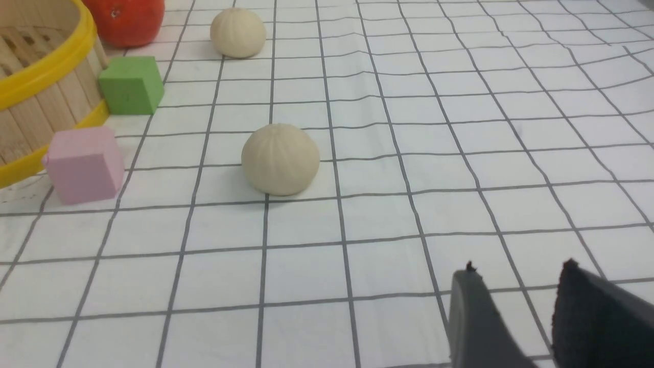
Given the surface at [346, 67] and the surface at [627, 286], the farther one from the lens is the surface at [346, 67].
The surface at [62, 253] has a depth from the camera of 274 mm.
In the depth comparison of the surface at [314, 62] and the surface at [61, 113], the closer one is the surface at [61, 113].
